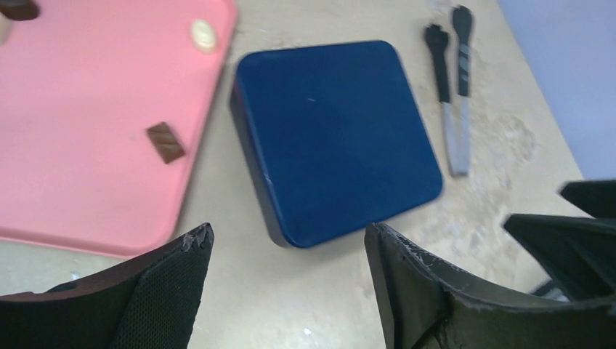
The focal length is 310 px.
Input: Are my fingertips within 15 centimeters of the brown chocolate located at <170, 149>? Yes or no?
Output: No
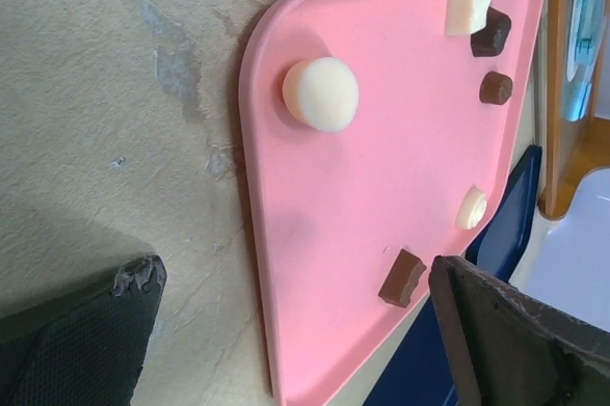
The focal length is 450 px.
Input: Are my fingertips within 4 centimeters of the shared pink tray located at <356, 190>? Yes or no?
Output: No
